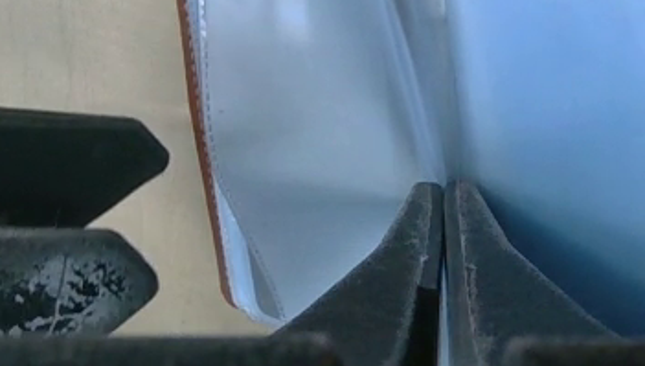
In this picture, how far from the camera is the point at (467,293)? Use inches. 3.6 in
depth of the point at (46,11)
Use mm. 270 mm
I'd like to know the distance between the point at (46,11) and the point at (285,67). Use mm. 138 mm
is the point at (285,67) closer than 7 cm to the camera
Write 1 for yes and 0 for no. 0
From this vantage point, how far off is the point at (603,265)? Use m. 0.115 m
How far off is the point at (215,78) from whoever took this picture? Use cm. 18.0 cm
